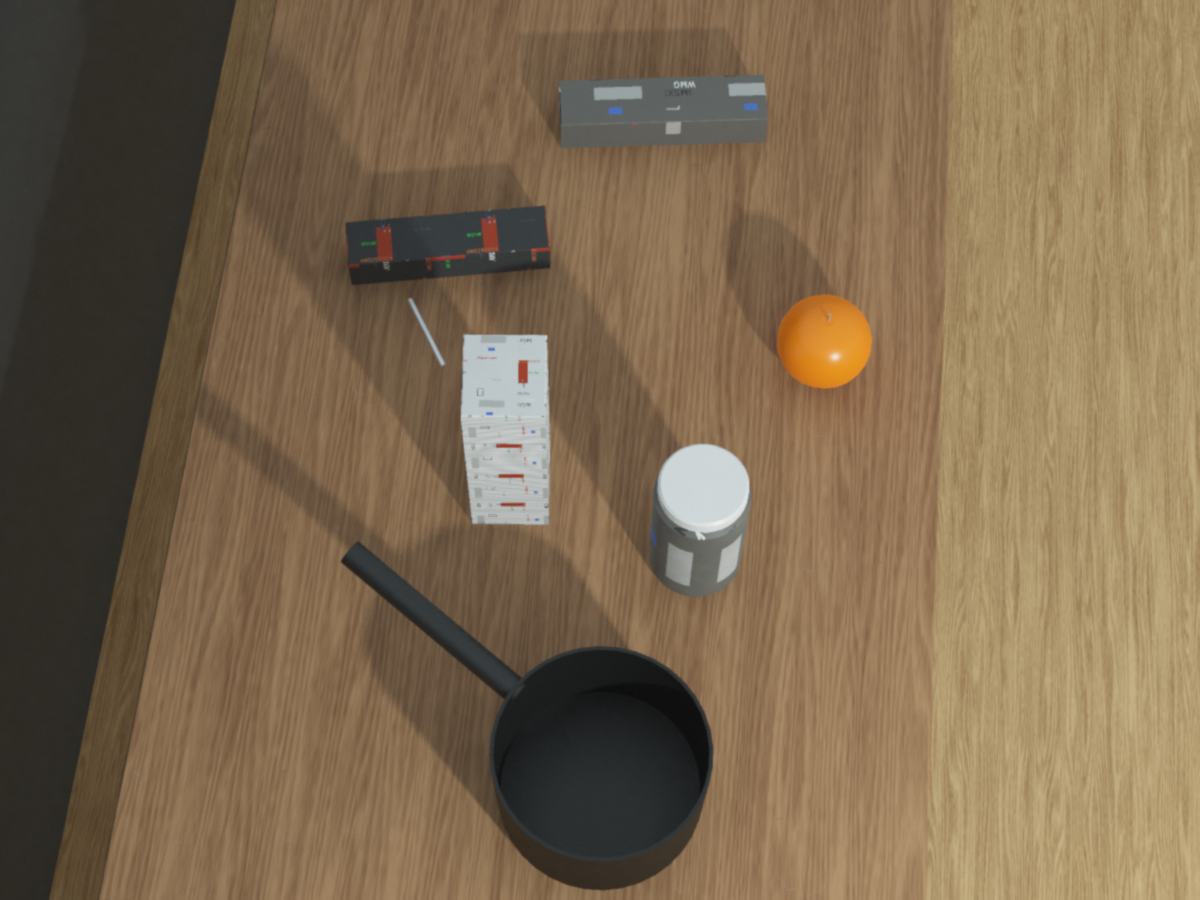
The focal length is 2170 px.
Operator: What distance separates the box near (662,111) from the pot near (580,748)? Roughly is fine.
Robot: 59 cm
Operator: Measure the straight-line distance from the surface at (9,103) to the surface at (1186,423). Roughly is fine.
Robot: 144 cm
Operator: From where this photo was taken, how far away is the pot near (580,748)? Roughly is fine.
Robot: 174 cm
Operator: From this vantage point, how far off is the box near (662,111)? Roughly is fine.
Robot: 197 cm
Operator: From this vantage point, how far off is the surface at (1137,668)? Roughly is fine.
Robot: 251 cm
